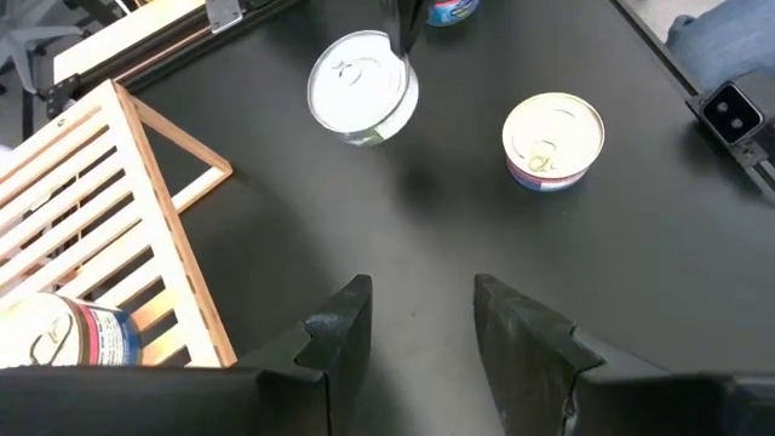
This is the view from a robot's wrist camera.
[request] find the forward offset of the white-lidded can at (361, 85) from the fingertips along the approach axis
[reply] 22.2 centimeters
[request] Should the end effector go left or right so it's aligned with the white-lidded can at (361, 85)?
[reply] left
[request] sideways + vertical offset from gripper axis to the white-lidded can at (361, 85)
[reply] left: 3.4 centimeters, then up: 5.1 centimeters
